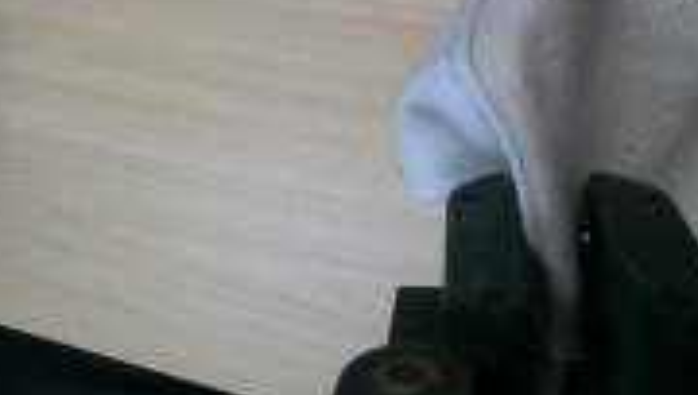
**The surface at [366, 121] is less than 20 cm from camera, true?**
No.

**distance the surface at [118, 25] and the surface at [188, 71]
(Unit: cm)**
4.3 cm.

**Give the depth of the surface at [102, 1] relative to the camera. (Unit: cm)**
42.0 cm.

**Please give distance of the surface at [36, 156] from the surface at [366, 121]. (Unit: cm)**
18.1 cm.

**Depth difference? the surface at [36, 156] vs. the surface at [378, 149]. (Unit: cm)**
8.0 cm.

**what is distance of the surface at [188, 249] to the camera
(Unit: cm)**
42.0 cm.

